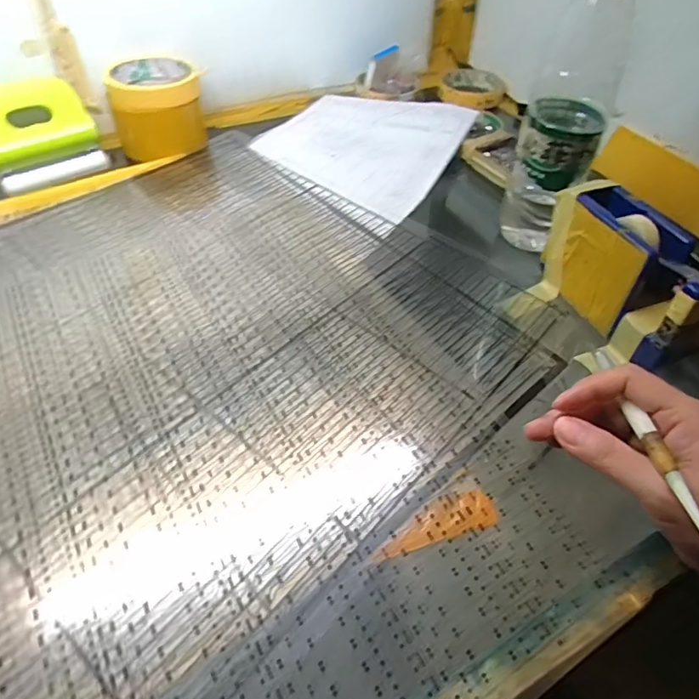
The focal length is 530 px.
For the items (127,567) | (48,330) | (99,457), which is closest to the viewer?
(127,567)

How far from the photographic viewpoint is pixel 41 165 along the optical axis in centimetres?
54.0

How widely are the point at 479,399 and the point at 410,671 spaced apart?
16.5 cm

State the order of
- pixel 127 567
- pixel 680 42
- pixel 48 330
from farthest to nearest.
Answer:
pixel 680 42 > pixel 48 330 > pixel 127 567

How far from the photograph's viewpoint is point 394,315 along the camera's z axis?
1.334ft

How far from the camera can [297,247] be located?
0.467m

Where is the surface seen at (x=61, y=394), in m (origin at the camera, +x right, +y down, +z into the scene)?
(-0.186, 0.029, 0.356)

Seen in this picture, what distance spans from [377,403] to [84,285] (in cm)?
25.8

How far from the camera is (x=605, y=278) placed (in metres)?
0.380

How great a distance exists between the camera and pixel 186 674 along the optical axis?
250mm

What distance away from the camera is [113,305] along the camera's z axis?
1.355 feet

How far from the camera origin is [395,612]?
265 mm

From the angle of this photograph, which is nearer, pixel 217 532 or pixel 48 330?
pixel 217 532

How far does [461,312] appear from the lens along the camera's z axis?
41.1 cm

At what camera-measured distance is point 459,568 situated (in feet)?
0.915

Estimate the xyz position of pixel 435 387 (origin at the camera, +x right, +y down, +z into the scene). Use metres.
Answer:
(0.059, 0.026, 0.358)

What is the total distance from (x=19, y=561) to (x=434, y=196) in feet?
2.960

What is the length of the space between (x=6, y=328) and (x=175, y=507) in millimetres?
208

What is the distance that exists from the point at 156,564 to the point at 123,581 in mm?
16

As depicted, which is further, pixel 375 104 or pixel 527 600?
pixel 375 104

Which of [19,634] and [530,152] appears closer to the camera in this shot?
[19,634]

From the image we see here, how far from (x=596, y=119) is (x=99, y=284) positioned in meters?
0.421

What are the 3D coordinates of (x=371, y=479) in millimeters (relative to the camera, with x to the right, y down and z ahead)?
(13, 75, 311)
